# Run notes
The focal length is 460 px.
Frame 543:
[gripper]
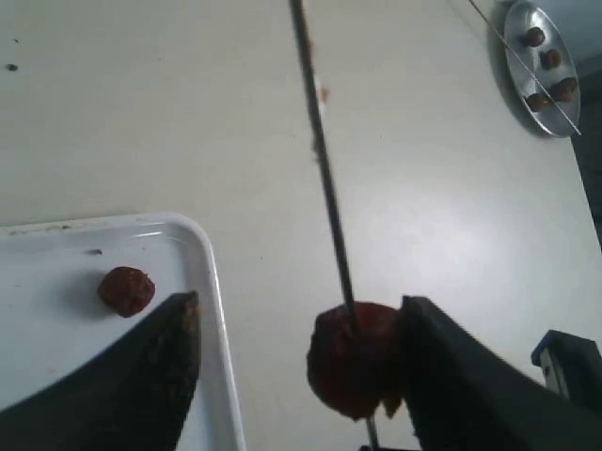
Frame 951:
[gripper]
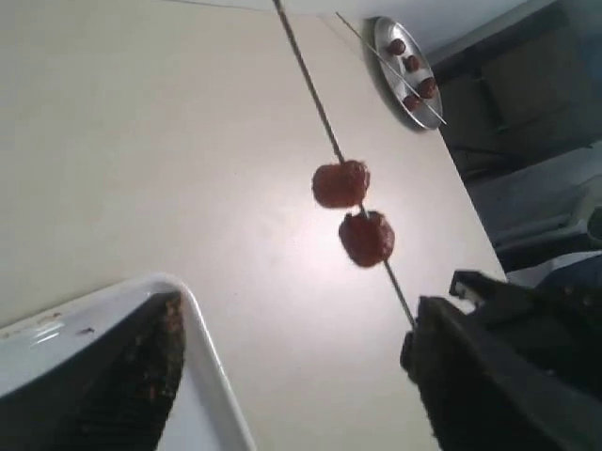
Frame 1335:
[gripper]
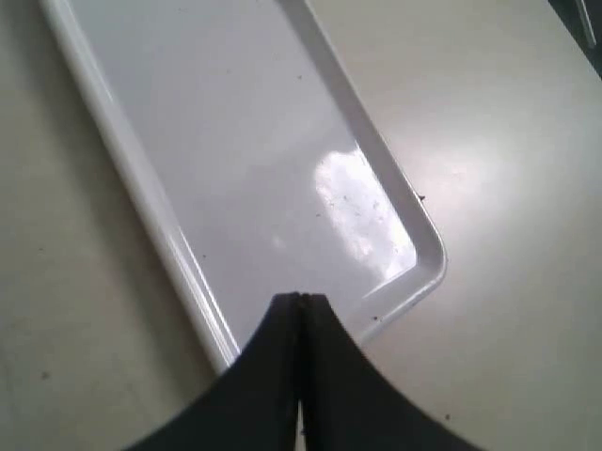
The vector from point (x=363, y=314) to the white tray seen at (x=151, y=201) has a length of 13.8 centimetres.
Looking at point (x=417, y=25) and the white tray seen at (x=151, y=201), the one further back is point (x=417, y=25).
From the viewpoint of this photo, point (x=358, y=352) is 8.8 centimetres away.
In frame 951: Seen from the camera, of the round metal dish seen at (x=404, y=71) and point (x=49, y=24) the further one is the round metal dish seen at (x=404, y=71).
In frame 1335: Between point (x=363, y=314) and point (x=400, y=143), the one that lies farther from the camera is point (x=400, y=143).
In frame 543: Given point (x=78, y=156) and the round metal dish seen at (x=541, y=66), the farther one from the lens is the round metal dish seen at (x=541, y=66).
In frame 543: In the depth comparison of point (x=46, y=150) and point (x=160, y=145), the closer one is point (x=46, y=150).
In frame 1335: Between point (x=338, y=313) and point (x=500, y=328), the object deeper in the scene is point (x=500, y=328).
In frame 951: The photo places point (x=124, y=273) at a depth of 29.8 centimetres.
